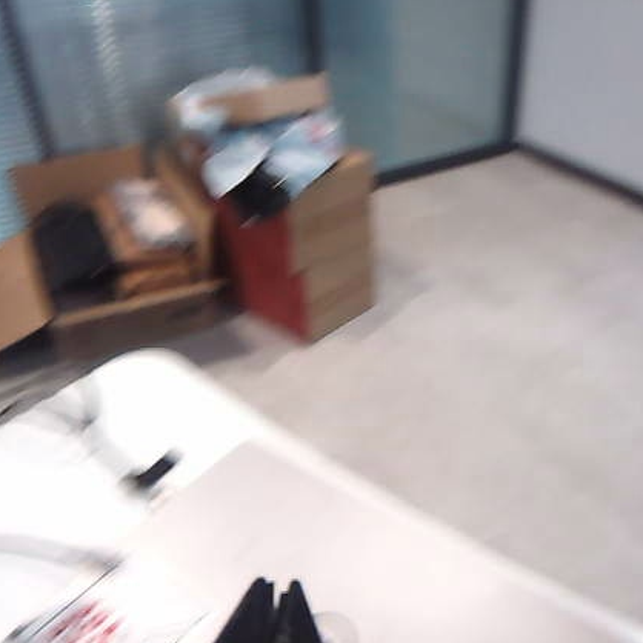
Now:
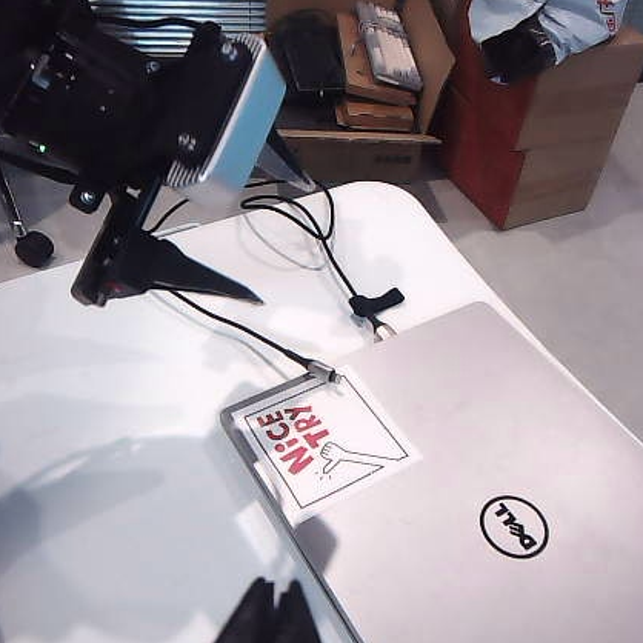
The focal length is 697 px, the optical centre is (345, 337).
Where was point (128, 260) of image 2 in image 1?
moved
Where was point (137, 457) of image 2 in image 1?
out of view
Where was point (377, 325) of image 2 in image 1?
[158, 492]
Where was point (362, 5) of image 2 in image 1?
[111, 187]
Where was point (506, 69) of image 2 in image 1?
[258, 211]
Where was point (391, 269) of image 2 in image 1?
[164, 433]
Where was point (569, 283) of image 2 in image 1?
[382, 375]
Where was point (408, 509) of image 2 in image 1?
out of view
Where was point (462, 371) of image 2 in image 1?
[244, 509]
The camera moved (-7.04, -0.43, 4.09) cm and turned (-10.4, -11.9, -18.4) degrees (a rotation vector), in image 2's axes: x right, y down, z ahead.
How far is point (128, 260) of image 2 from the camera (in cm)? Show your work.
Same point in image 1: it moved, so can't triangulate
Depth by eye: about 34.6 cm
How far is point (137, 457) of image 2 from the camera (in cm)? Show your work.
Same point in image 1: out of view, so can't triangulate
Depth by eye: about 44.0 cm
